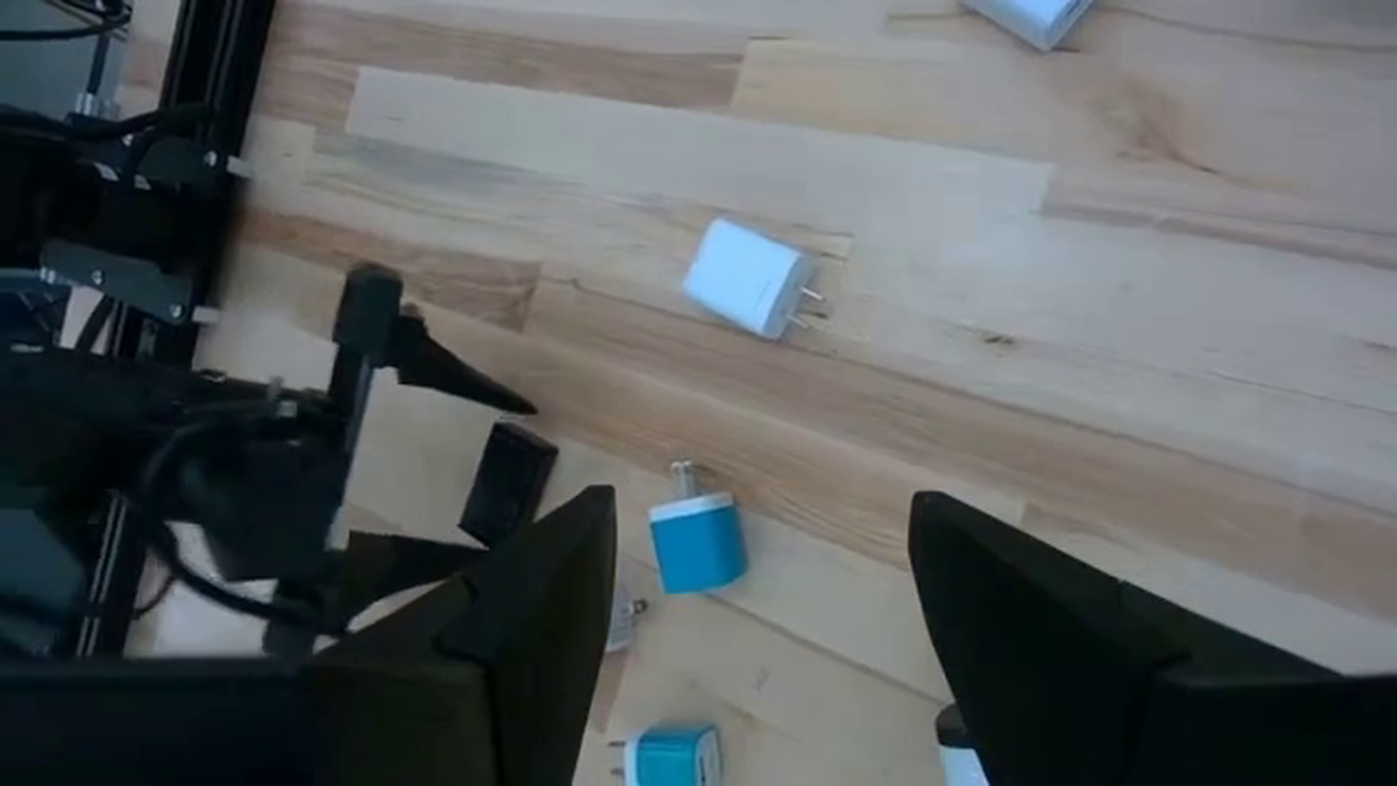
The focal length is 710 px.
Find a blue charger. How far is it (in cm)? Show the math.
Position in the image: (695, 527)
Opposite edges: (653, 534), (739, 517)
Apparent size = √((739 - 653)² + (534 - 517)²) = 88 px
Physical size ≈ 3.8 cm
Distance = focal length × physical size / apparent size = 710 × 3.8 / 88 = 30.7 cm
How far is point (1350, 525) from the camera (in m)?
0.236
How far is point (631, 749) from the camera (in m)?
0.316
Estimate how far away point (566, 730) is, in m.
0.082
